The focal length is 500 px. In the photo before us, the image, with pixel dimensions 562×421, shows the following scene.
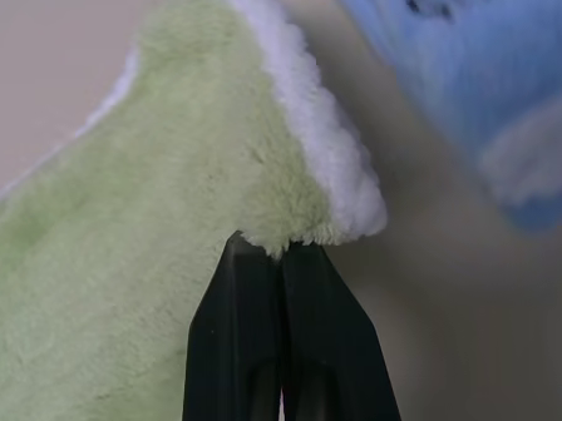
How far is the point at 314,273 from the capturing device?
10.2 centimetres

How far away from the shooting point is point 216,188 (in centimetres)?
14.5

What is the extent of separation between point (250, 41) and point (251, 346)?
0.293ft

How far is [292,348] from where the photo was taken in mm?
86

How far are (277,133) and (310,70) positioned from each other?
0.063 ft

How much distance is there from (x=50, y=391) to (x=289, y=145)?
5.07 inches

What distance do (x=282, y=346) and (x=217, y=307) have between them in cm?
1.4

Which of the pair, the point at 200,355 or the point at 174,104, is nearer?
the point at 200,355

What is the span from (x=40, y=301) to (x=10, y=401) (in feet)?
0.132

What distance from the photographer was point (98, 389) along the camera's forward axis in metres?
0.170

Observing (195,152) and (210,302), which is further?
(195,152)

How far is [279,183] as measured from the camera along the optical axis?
0.126 m

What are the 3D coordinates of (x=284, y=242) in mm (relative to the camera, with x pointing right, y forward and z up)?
(1, 113, -7)

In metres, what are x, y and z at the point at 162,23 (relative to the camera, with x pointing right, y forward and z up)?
(-0.038, 0.153, 0.060)

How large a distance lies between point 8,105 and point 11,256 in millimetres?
94

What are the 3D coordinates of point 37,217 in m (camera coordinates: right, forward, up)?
(-0.098, 0.190, -0.003)

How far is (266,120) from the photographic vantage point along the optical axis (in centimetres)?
13.2

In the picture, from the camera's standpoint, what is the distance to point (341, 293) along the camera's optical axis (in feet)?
0.320

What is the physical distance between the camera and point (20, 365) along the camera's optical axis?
6.97 inches

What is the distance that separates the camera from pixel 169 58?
0.158m

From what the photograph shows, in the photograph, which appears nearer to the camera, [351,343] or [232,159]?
[351,343]
